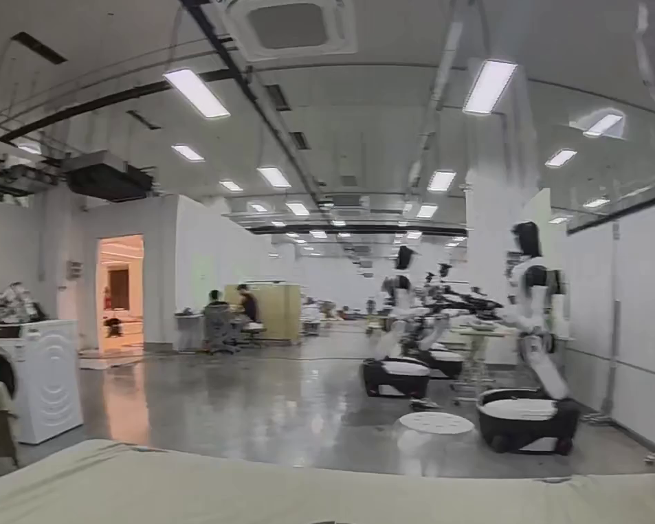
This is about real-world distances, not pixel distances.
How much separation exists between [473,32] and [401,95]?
215.6 cm

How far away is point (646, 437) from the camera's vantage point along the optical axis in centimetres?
208.1

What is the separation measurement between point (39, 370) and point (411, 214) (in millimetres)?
7935

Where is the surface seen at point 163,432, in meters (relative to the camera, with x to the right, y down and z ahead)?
(-1.258, 1.231, 2.585)

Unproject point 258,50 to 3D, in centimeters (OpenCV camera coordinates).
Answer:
(-61.7, -200.0, 335.8)

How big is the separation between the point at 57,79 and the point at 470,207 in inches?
286.78

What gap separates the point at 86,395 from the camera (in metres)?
3.587

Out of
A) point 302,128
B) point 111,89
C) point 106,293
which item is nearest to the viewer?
point 111,89

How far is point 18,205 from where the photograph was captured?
6.212 m

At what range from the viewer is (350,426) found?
2937 millimetres

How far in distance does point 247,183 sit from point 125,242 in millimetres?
3003

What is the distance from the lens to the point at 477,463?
6.755 ft

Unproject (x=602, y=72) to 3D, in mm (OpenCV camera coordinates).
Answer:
(4649, -3673, 5410)

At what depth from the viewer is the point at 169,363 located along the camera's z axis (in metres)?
5.908

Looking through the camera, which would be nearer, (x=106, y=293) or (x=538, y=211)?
(x=538, y=211)

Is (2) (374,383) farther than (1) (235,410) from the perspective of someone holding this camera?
Yes

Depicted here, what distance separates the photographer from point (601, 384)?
289.2 cm

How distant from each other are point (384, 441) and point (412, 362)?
5.059ft

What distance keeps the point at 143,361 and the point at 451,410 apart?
5002mm

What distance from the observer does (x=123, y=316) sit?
24.309ft

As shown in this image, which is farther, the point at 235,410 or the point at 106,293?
the point at 106,293

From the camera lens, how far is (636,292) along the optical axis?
2.531 m

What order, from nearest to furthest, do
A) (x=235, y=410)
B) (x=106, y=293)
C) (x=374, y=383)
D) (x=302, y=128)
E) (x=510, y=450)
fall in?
(x=510, y=450), (x=235, y=410), (x=374, y=383), (x=106, y=293), (x=302, y=128)
